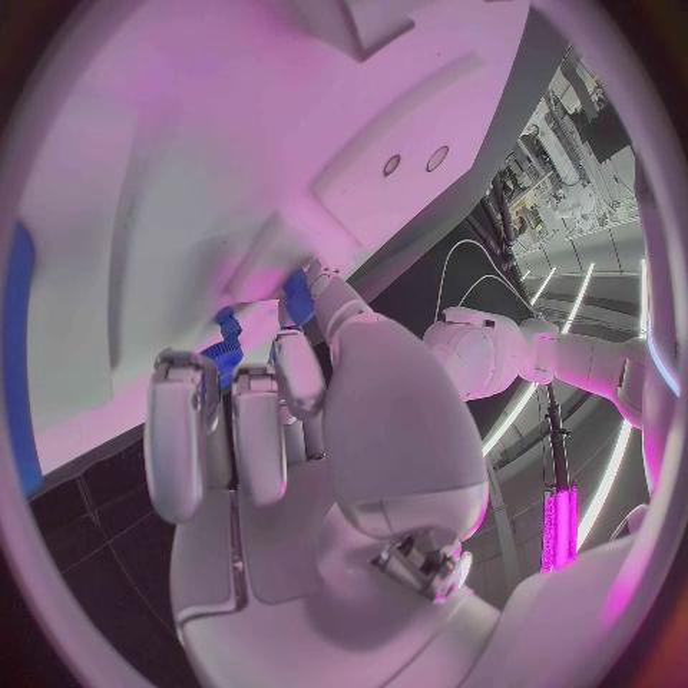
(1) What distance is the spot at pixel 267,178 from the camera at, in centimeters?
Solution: 6.3 centimeters.
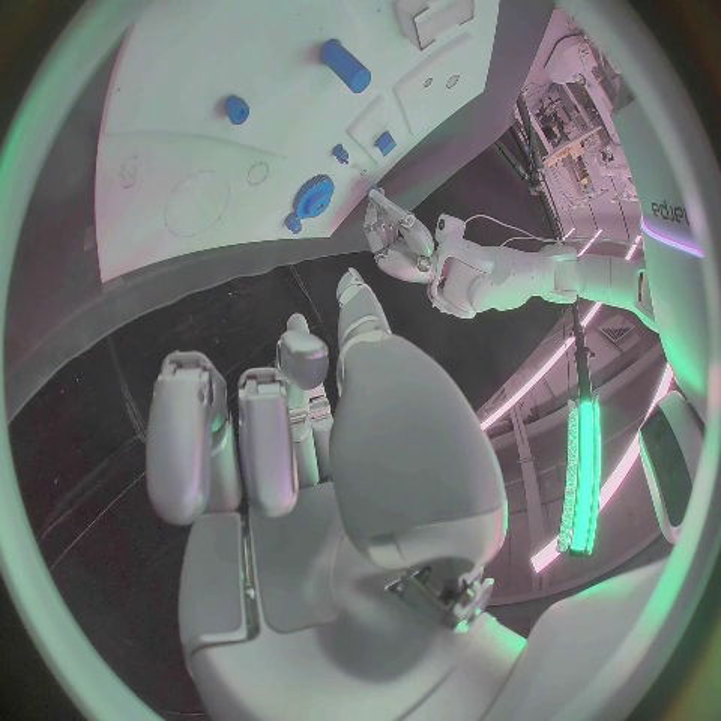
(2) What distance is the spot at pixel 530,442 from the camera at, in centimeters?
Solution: 207.1 centimeters.
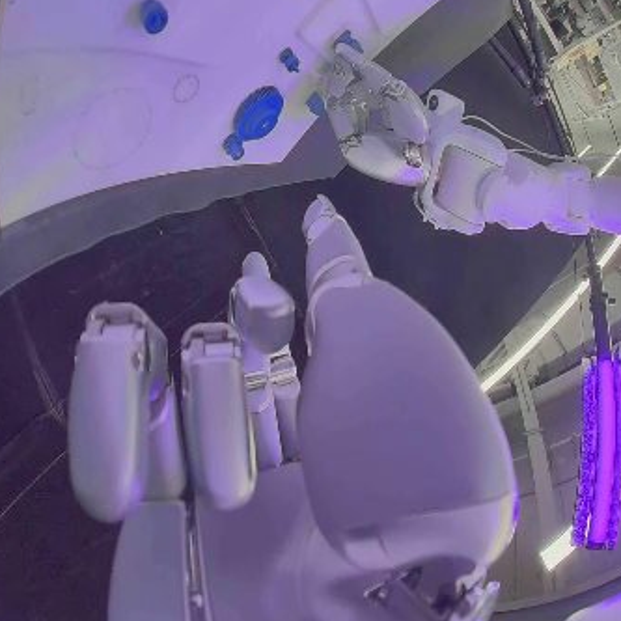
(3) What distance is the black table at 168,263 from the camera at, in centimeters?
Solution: 75.8 centimeters.
